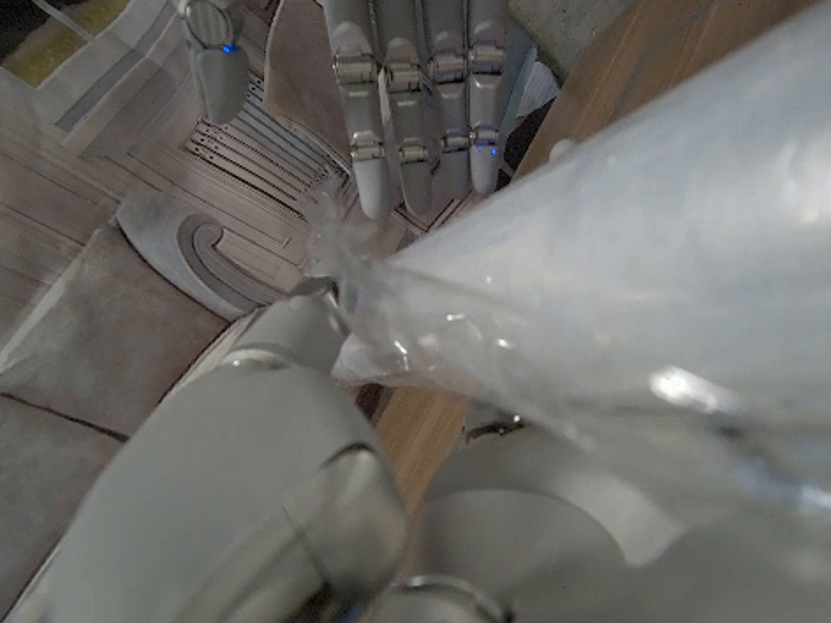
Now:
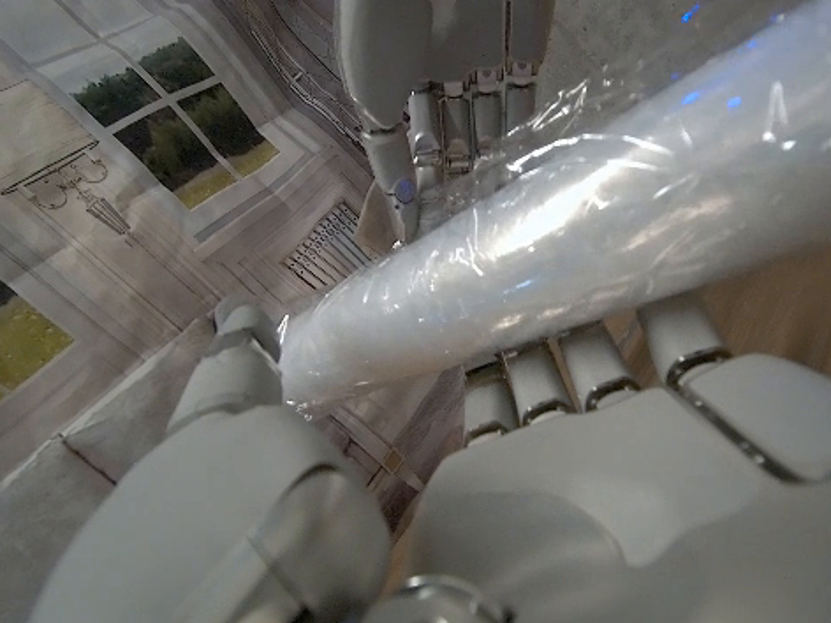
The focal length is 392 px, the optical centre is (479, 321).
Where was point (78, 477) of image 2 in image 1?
[22, 420]
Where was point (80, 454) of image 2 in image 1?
[13, 397]
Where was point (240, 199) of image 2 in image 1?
[101, 68]
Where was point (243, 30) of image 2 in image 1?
out of view
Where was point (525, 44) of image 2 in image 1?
out of view
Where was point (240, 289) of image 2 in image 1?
[140, 186]
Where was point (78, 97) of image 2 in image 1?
out of view
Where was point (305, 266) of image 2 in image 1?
[213, 149]
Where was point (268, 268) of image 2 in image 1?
[167, 156]
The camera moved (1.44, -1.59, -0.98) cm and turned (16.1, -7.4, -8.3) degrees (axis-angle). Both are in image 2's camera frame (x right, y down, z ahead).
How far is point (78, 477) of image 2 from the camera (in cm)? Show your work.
In image 1: (22, 420)
Lens distortion: small, but non-square pixels can throw off triangulation
Depth: about 44.9 cm
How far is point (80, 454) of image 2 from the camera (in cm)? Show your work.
In image 1: (13, 397)
Lens distortion: small, but non-square pixels can throw off triangulation
Depth: about 45.4 cm
